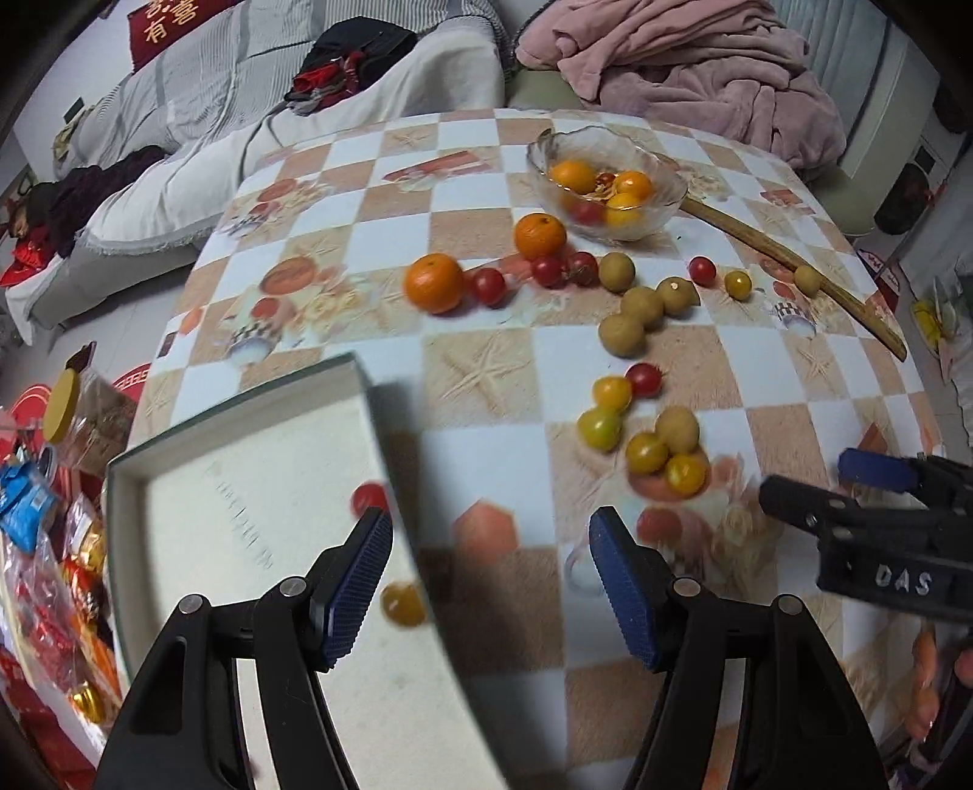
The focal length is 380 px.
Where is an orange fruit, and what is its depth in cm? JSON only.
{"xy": [433, 284], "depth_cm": 20.6}
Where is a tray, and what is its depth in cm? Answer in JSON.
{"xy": [224, 505], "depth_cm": 17.6}
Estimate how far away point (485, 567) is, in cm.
16.9
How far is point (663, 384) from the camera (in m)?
0.21
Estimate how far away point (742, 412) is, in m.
0.20
